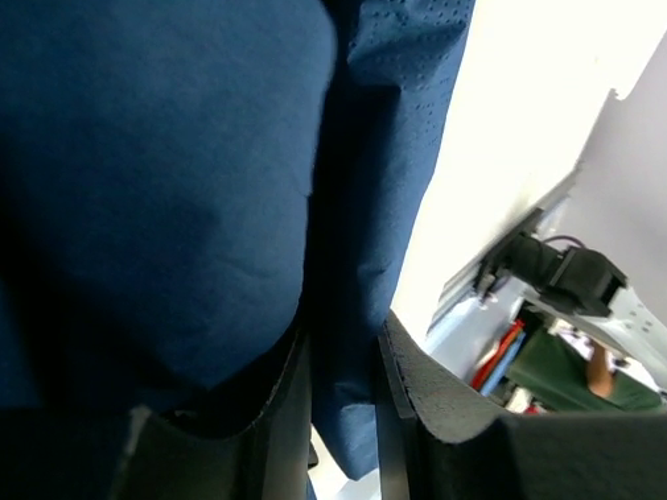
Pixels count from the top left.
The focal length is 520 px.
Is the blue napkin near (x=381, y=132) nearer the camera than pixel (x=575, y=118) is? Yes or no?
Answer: yes
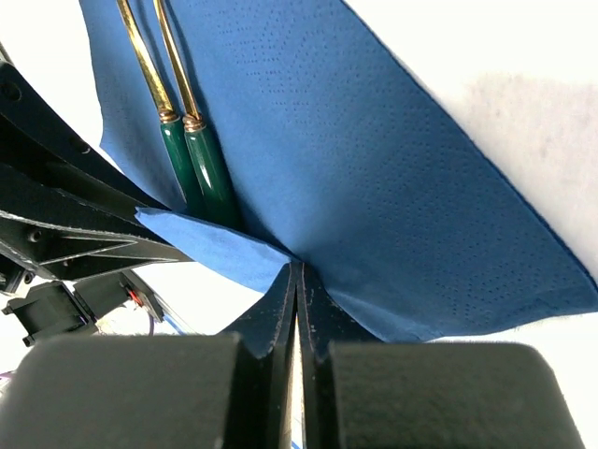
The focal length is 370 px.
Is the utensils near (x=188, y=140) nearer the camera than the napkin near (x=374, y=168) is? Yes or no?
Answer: no
